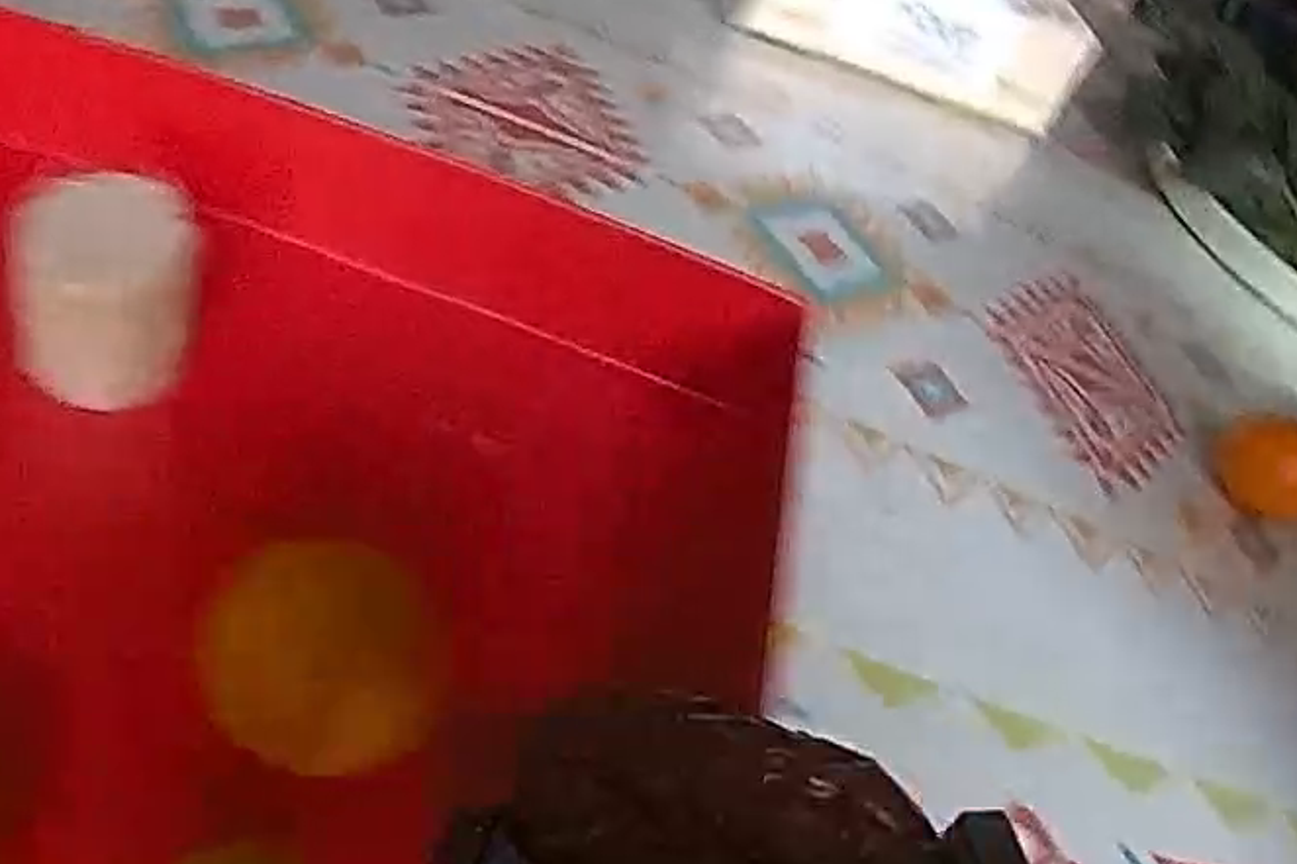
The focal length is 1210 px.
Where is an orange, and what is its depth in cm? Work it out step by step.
Pixel: (316, 635)
Opposite edges: (321, 541), (321, 776)
Span in pixels = 776 - 541 = 235 px
Real span: about 3.4 cm
Depth = focal length * real span / span in pixels = 1210 * 3.4 / 235 = 17.5 cm
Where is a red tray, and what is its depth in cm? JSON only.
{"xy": [435, 363], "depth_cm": 24.5}
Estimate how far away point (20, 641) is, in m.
0.168
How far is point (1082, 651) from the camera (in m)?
0.274
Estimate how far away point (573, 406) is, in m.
0.253
